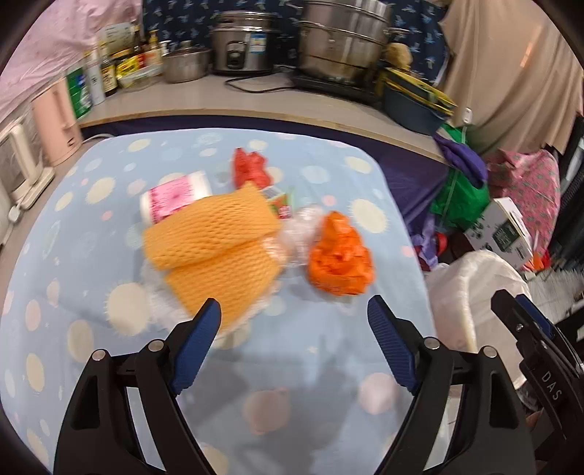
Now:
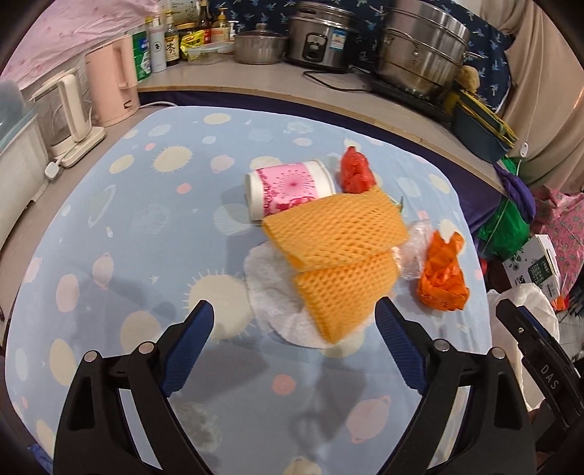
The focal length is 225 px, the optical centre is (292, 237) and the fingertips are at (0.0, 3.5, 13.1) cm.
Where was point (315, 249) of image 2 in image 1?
[162, 250]
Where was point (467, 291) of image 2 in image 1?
[365, 272]
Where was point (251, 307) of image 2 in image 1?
[149, 307]
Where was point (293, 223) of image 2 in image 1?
[160, 231]
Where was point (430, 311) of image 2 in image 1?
[333, 297]
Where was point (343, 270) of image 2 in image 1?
[202, 266]
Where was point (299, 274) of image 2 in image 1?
[167, 274]
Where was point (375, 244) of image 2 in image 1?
[225, 238]
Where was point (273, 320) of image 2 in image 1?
[166, 317]
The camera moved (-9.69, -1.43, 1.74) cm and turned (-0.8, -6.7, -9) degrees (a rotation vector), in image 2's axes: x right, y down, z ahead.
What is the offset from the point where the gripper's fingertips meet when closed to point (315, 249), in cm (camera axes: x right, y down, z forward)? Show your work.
Match in image 1: (162, 250)
Lens distortion: too large to triangulate
Depth by eye ≈ 14.9 cm
Right of the camera = (x − centre x) × depth ÷ focal length = (315 − 292) × 14.9 ÷ 225 = 1.5 cm
Down from the camera = (y − centre y) × depth ÷ focal length = (249 − 237) × 14.9 ÷ 225 = 0.8 cm
Offset = (right, down, depth) − fingertips = (1.5, 0.8, 14.9) − (0.0, 3.5, 13.1) = (1.5, -2.7, 1.8) cm
Between the fingers? no
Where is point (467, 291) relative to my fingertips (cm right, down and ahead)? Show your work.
Match in image 1: (365, 272)
Lens distortion: too large to triangulate
Depth by eye ≈ 18.2 cm
Right of the camera ≈ 18.7 cm
Down from the camera ≈ 5.8 cm
Offset = (right, down, depth) − fingertips = (18.7, 5.8, 18.2) − (0.0, 3.5, 13.1) = (18.7, 2.3, 5.1) cm
Between the fingers? no
